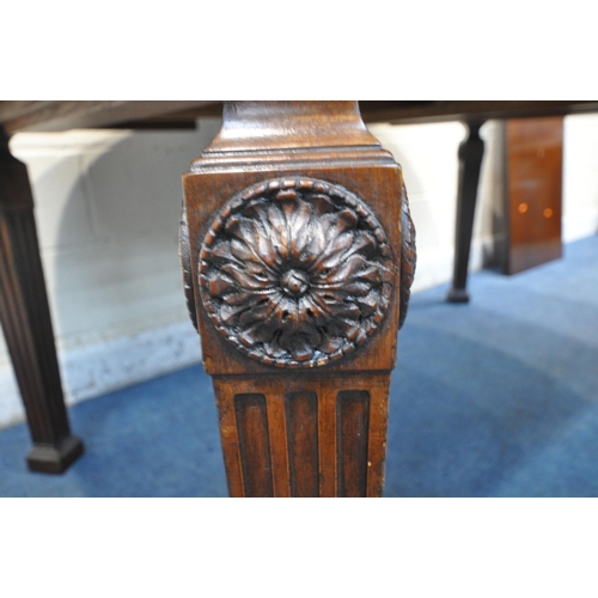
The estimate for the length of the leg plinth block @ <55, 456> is 9cm.
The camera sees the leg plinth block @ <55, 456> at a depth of 122cm.
